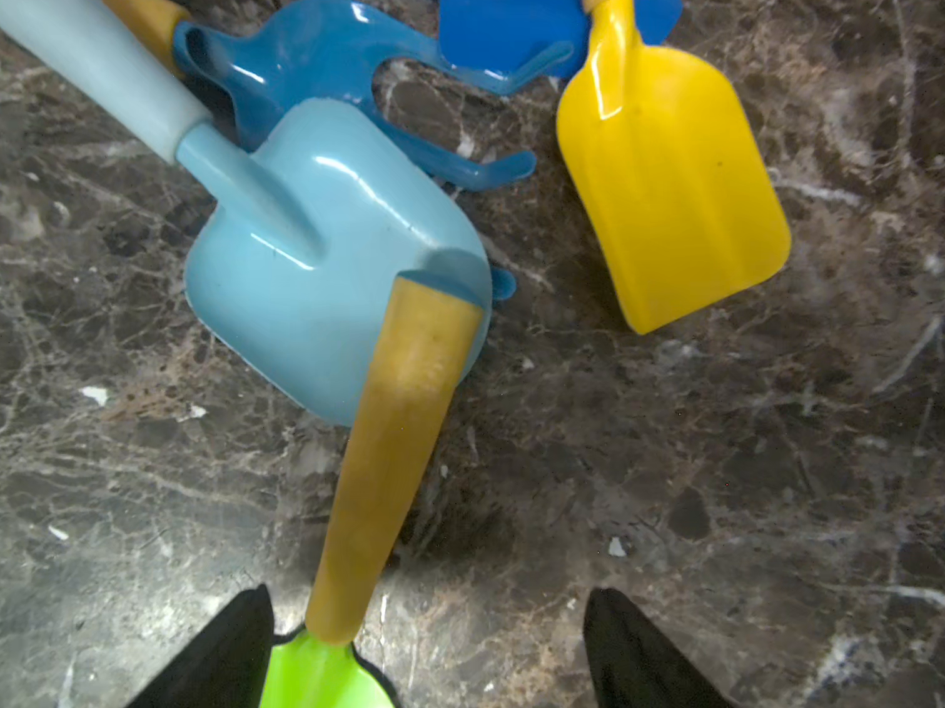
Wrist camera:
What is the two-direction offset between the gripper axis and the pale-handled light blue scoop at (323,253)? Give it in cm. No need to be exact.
Move the gripper 3 centimetres left and 6 centimetres up.
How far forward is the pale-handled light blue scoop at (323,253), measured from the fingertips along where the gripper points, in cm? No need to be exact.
Around 7 centimetres to go.
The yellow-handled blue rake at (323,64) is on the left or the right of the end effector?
My answer: left.
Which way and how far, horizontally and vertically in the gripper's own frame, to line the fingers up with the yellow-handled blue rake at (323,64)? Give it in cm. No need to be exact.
Aligning the claw with the yellow-handled blue rake at (323,64) in the gripper's own frame takes 3 centimetres left and 11 centimetres up.
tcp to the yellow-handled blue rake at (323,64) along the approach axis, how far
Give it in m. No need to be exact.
Around 0.10 metres to go.
